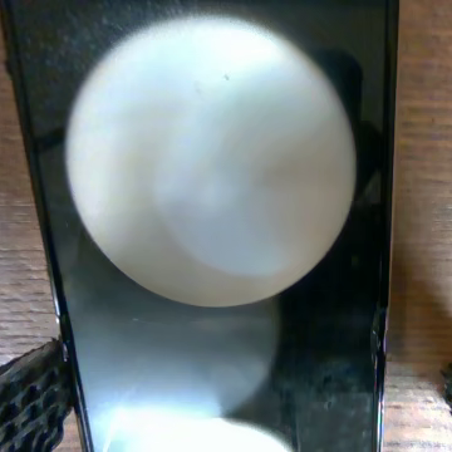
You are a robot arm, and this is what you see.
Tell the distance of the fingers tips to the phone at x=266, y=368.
It measures 0.1 in.
